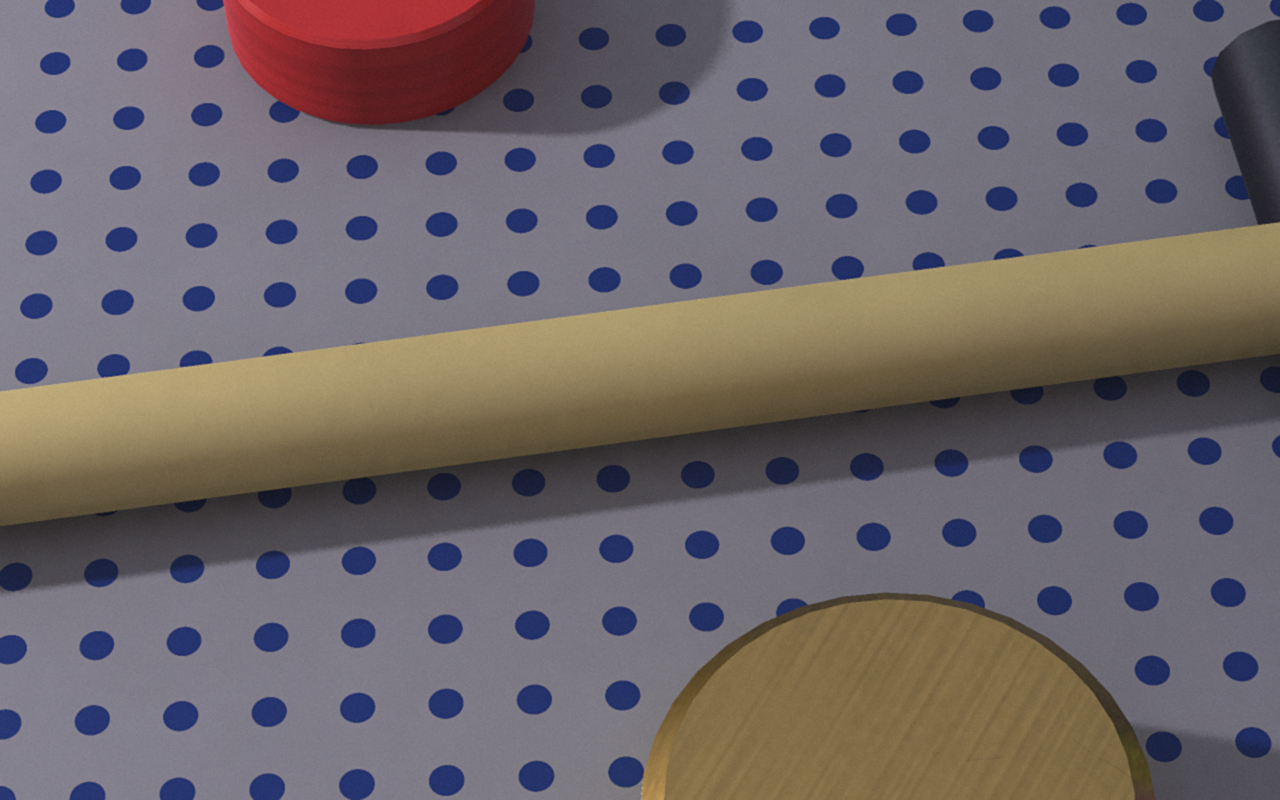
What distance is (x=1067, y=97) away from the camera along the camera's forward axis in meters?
0.713

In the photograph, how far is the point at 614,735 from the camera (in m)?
0.626

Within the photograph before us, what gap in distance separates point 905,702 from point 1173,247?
0.119 meters

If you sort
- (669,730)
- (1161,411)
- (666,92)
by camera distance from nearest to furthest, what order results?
1. (669,730)
2. (1161,411)
3. (666,92)

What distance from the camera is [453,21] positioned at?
0.695 metres

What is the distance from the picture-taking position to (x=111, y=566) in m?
0.650

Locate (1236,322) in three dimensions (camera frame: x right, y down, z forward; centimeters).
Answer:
(11.1, -1.4, 65.4)

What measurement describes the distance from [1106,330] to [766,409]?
6.5 centimetres

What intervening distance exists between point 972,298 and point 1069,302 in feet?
0.059

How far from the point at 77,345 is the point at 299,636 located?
0.269ft

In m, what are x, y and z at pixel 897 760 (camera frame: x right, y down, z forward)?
(0.042, 0.059, 0.581)

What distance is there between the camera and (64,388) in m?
0.645

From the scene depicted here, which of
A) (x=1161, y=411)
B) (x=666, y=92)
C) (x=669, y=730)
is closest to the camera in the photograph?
(x=669, y=730)

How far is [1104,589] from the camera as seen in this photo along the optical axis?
642mm

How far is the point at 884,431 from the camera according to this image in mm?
664

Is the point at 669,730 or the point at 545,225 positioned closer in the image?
the point at 669,730

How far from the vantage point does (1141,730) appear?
0.624 meters

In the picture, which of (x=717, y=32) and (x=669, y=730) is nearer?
(x=669, y=730)

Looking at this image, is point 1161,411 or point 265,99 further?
point 265,99

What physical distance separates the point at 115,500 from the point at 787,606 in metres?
0.124

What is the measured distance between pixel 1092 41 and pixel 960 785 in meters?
0.202

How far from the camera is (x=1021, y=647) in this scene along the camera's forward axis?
1.948 feet

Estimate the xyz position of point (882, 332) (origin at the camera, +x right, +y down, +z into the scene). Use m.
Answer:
(0.045, -0.012, 0.648)
